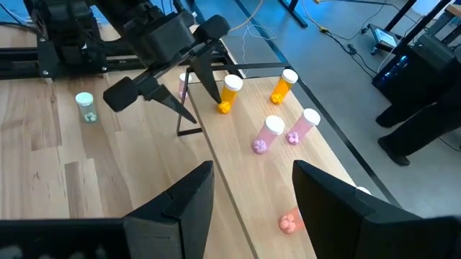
Q: Measured from the gripper's fingertips, which is closer: the orange medicine bottle at (289, 79) or the pink bottle at (307, 121)?
A: the orange medicine bottle
B: the pink bottle
A: B
Q: hey, is the gripper to the right of the white cap at (233, 81) right now?
A: Yes
B: No
A: A
Q: To head to the white cap at (233, 81), should the pink bottle at (307, 121) move down or up in the image?
A: up
B: down
A: A
